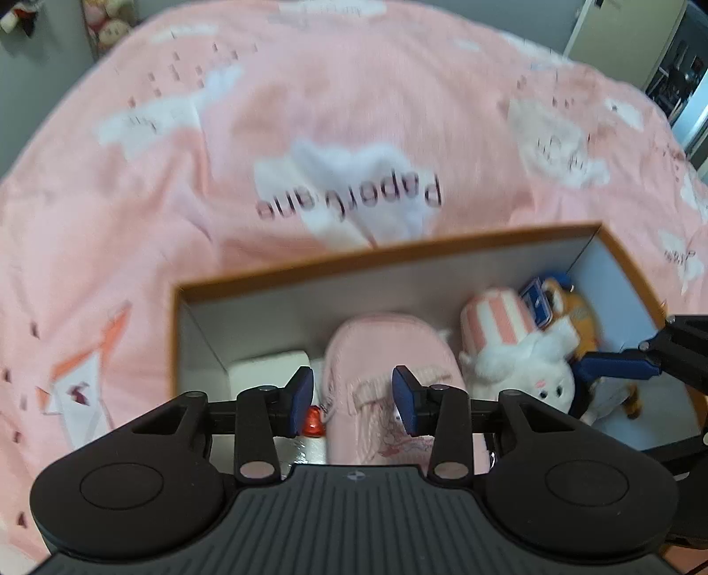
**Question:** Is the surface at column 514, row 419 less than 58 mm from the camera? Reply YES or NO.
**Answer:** NO.

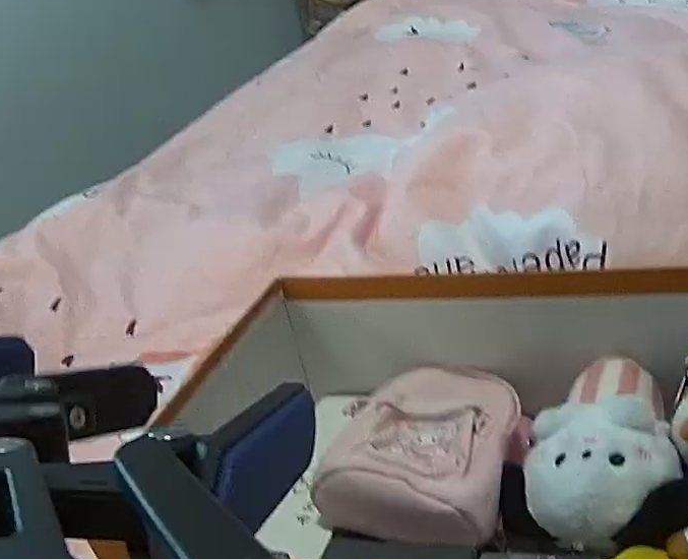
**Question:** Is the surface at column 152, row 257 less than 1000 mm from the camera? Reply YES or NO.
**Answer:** YES.

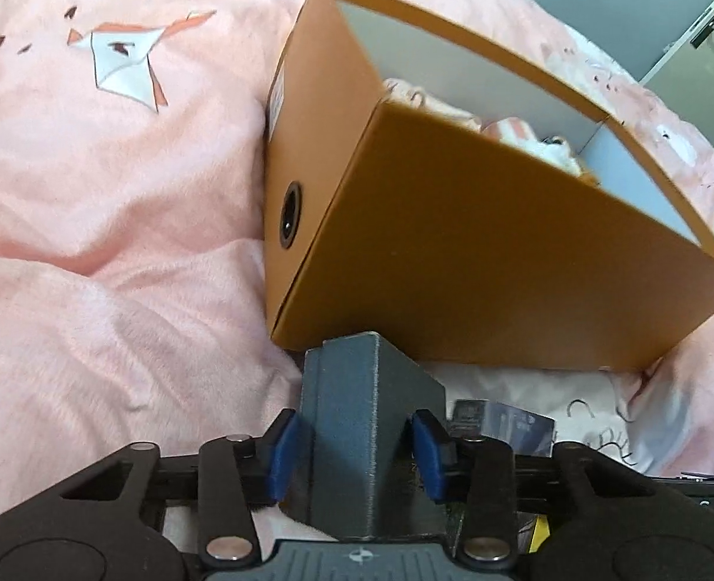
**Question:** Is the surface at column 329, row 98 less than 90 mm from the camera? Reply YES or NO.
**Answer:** NO.

